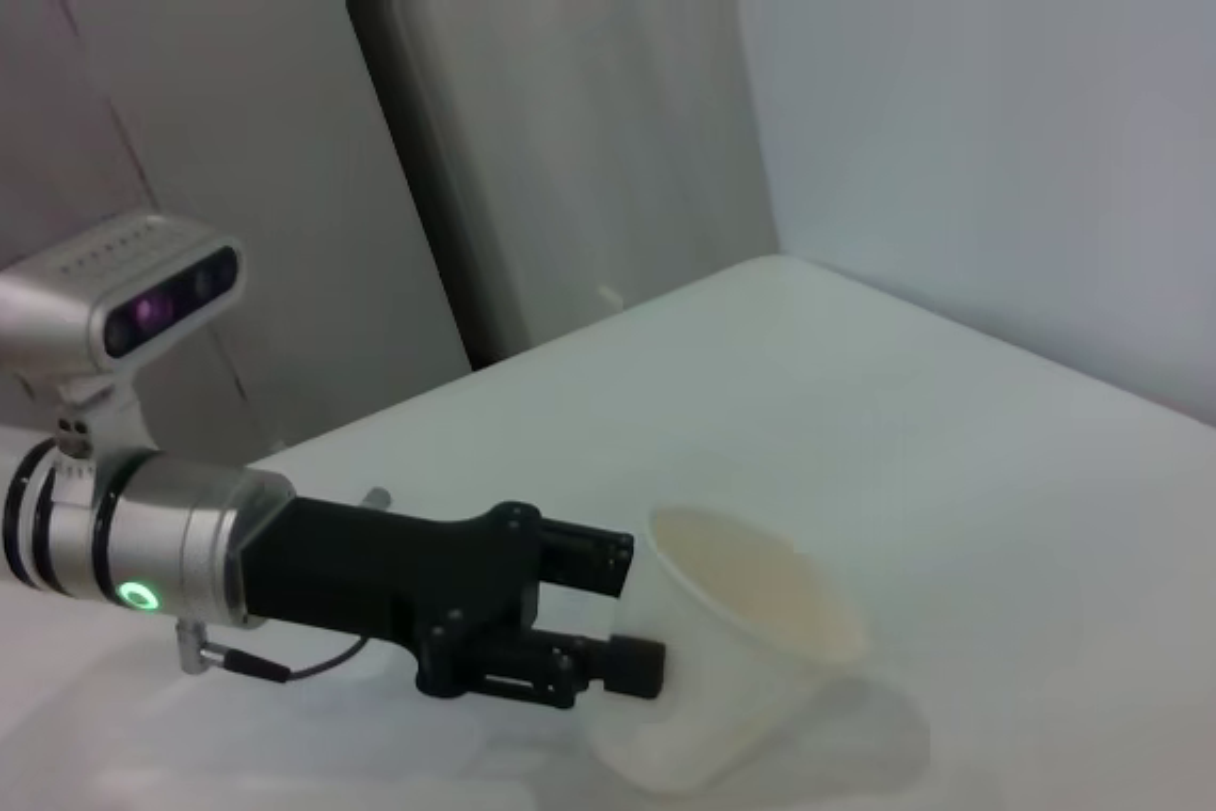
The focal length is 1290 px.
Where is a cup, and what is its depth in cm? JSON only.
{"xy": [726, 641], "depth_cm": 42.9}
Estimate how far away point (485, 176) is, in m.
1.463
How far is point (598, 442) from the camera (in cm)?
70.5
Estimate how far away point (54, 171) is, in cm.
140.5
